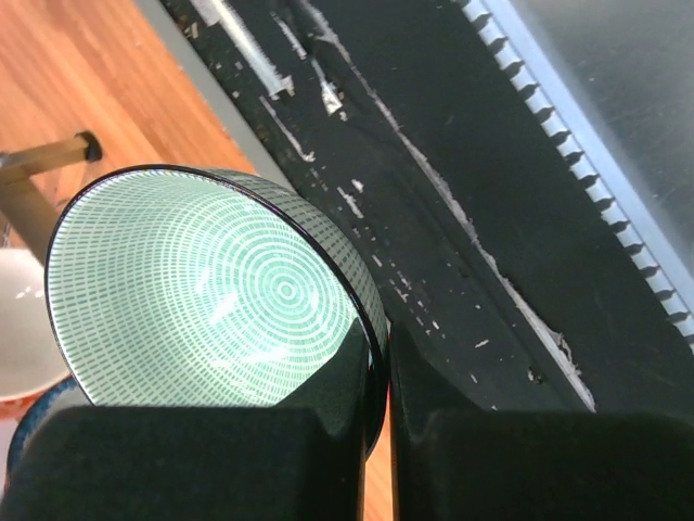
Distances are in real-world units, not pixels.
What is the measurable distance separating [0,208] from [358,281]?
12.31 inches

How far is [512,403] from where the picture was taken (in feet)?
0.801

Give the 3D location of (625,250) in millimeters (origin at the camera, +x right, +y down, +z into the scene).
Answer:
(111, -4, 177)

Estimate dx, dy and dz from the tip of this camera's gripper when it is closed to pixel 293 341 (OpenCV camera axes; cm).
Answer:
(-3.0, 0.9, 2.3)

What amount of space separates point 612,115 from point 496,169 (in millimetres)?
48

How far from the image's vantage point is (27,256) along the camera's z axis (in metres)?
0.389

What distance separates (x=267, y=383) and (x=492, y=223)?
0.385 feet

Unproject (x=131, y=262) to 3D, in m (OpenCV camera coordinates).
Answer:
(-0.071, 0.001, 0.160)

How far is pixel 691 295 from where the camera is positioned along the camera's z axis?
0.170 m

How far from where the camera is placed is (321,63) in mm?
227

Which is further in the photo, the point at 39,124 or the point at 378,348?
the point at 39,124

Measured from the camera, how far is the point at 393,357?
0.105 metres

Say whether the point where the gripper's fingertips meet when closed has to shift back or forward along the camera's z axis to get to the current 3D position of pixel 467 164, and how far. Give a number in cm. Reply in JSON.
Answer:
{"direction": "forward", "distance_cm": 5.3}

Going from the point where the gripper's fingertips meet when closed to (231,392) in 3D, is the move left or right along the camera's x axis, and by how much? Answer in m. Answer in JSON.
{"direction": "left", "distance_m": 0.053}

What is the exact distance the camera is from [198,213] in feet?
0.507

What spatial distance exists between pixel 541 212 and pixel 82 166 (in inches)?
14.36

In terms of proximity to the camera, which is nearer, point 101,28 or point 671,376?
point 671,376

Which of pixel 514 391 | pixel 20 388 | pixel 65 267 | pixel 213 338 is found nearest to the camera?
pixel 65 267

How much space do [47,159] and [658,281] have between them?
0.384m

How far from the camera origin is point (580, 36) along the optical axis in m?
0.159

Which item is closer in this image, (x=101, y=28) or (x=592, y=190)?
(x=592, y=190)

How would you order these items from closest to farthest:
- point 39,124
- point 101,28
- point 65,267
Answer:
1. point 65,267
2. point 101,28
3. point 39,124

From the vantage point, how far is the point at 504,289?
21.7cm

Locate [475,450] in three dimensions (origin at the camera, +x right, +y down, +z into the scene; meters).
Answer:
(0.009, 0.013, 0.031)

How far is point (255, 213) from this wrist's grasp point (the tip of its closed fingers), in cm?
5.3

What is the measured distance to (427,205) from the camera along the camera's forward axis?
22.4 centimetres
